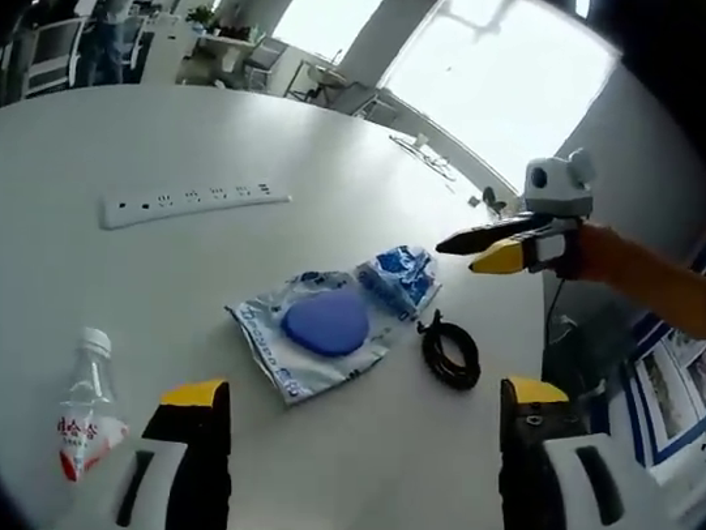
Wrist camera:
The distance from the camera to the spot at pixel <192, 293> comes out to 239 millimetres.
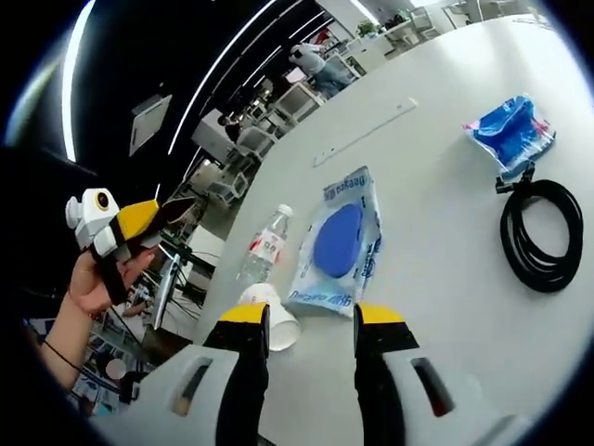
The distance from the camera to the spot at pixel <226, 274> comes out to 515 millimetres.
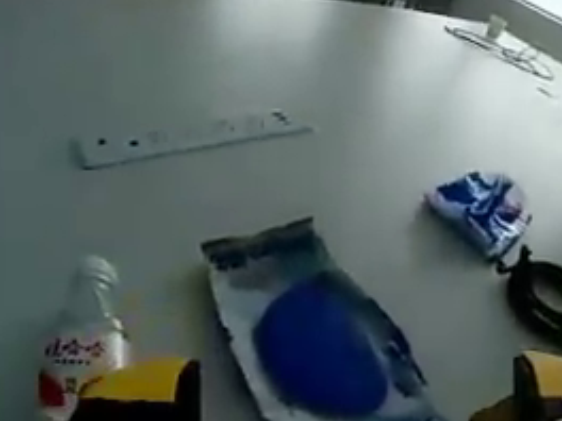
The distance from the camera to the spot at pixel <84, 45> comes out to 596 millimetres.
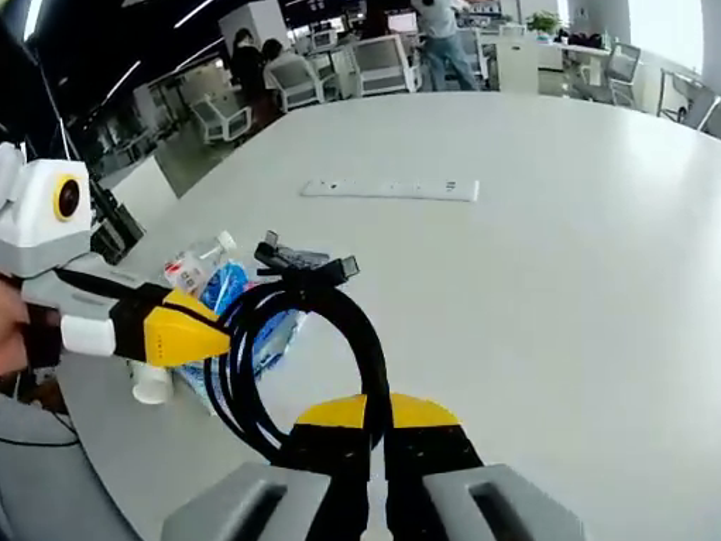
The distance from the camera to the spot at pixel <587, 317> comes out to 224 millimetres.
